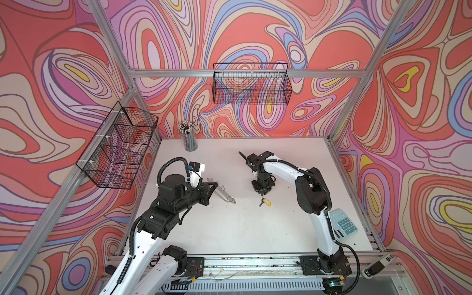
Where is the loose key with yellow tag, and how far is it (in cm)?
(265, 201), 94.5 cm
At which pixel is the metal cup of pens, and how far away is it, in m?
(185, 129), 1.040 m
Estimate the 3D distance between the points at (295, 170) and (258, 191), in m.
0.286
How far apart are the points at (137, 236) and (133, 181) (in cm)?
26.2
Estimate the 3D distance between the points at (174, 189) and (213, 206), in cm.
45.3
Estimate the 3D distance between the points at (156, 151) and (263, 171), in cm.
80.5
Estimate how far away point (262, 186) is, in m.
0.855
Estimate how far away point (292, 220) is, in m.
0.883
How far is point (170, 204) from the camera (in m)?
0.509
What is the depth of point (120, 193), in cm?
86.5
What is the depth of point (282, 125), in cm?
121.3
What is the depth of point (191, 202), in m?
0.582
